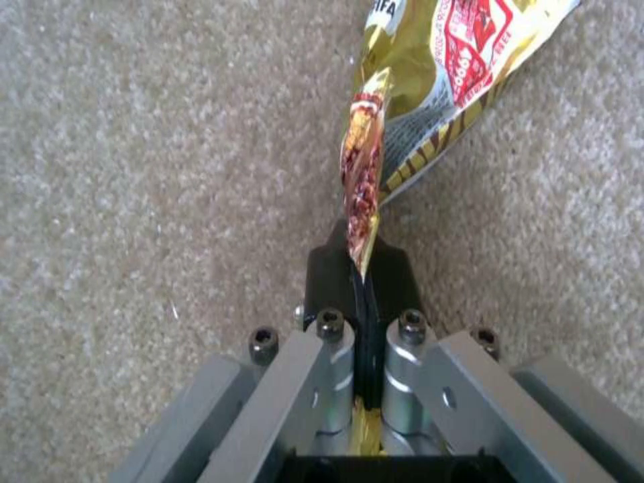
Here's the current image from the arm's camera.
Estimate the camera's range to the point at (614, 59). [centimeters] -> The camera is 12.7 centimeters from the point at (614, 59).
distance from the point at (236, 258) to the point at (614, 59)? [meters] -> Best guess: 0.161 meters.
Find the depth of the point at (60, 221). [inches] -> Depth: 5.3 inches.
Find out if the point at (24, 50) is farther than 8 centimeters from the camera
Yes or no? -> yes
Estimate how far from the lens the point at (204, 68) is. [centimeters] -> I'd say 13.5 centimeters.
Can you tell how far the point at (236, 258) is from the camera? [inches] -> Maybe 5.2 inches.
